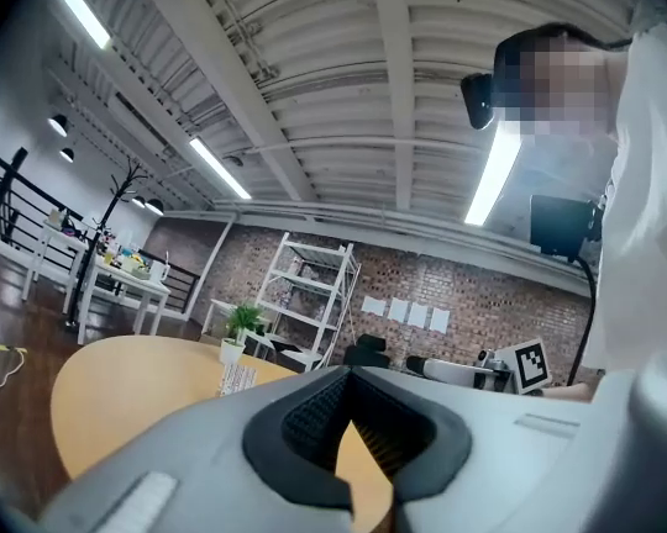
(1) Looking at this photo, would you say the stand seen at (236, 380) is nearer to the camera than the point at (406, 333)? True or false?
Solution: True
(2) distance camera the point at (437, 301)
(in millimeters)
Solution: 2297 millimeters.
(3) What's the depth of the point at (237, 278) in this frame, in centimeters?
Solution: It's 341.9 centimeters away.
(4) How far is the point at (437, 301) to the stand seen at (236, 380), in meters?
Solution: The distance is about 2.517 meters.
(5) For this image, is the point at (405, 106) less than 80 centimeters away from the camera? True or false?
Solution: False
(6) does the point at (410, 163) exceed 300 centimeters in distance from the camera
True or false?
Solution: False
